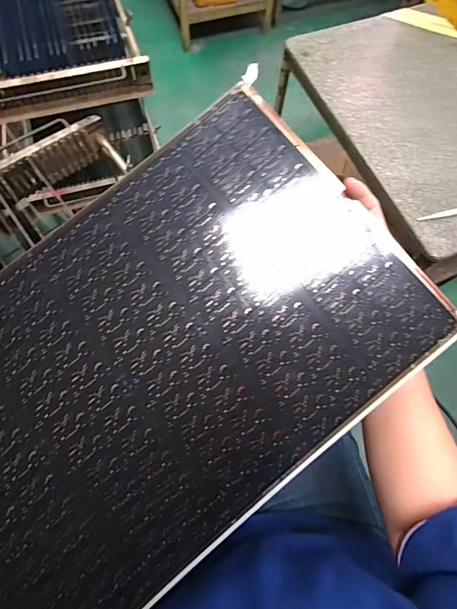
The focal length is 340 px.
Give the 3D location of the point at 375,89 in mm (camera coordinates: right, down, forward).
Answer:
(321, -473, 709)

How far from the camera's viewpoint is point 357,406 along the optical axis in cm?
29.8

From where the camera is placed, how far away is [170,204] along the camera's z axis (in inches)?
12.41

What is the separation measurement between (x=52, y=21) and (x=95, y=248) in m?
0.652

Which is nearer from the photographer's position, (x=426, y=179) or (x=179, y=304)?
(x=179, y=304)

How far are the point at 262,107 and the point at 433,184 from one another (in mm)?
488

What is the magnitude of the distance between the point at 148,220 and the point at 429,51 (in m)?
0.859

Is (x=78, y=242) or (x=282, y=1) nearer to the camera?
(x=78, y=242)

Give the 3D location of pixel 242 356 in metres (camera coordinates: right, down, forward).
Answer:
(0.012, 0.045, 0.306)

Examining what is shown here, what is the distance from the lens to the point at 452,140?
2.185 ft

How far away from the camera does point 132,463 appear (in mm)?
304

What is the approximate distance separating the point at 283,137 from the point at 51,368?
296mm

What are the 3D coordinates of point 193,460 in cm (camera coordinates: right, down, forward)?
(-3.0, 13.2, 30.4)

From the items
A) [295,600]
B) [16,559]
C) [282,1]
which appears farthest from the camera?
[282,1]

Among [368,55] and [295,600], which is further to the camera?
[368,55]

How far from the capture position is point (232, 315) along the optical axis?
0.308 meters

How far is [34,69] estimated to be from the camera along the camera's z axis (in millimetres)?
645

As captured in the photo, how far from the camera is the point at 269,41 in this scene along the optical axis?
1488mm

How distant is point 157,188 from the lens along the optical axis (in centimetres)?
31.6

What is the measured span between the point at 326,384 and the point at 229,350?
0.088 meters

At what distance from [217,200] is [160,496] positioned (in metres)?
0.263

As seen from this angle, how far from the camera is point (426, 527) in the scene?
0.284m

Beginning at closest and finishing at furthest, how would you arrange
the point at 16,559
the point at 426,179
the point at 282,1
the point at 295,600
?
the point at 295,600, the point at 16,559, the point at 426,179, the point at 282,1
